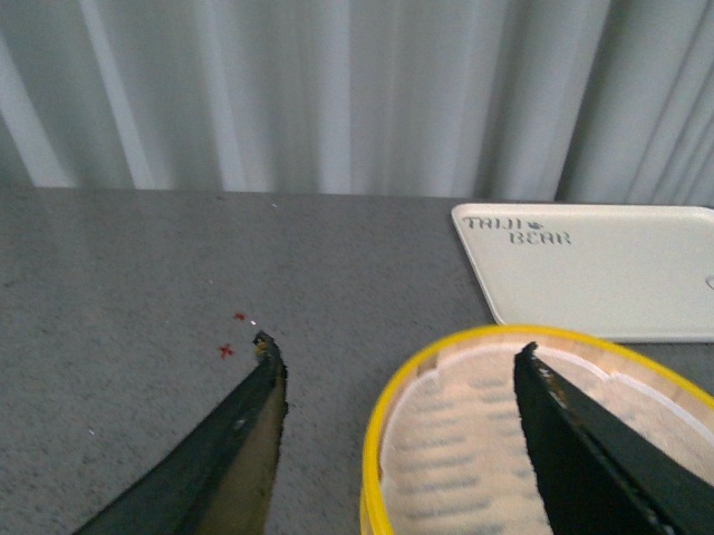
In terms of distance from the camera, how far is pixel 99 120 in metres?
0.623

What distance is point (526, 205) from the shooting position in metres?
0.627

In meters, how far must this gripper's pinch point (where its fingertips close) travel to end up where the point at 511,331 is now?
0.234

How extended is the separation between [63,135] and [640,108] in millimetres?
791

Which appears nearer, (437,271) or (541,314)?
(541,314)

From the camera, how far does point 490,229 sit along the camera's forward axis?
592mm

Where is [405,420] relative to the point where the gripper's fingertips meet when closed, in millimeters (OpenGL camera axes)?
(22, -70, -177)

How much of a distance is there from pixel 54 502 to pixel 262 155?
0.489 m

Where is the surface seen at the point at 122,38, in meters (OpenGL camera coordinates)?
(-0.291, 0.293, -0.547)

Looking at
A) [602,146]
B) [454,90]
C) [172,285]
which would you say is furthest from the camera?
[602,146]

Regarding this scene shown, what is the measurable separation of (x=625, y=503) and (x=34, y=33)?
28.86 inches

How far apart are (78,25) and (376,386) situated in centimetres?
56.5

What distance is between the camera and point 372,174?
0.659m

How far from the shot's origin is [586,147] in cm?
63.4

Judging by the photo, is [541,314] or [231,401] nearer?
[231,401]

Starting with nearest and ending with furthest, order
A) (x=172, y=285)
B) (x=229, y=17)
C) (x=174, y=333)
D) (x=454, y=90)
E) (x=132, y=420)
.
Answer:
(x=132, y=420) → (x=174, y=333) → (x=172, y=285) → (x=229, y=17) → (x=454, y=90)

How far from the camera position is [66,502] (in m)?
0.272

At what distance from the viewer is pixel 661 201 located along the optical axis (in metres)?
0.655

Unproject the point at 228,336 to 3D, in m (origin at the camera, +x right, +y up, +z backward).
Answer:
(-0.116, -0.056, -0.404)

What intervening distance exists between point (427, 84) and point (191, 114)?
32.5cm

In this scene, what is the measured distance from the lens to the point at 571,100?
1.890 feet

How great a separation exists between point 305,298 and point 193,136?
13.27 inches

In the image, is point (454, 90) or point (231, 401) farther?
point (454, 90)

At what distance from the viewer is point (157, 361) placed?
374 millimetres

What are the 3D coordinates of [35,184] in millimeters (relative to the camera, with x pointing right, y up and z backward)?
(-498, 139, -683)

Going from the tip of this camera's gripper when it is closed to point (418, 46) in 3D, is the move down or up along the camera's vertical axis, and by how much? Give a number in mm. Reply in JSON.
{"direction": "up", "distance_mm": 304}

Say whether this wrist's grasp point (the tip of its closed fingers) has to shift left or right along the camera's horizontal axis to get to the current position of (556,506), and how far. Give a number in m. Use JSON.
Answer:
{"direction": "right", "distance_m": 0.028}
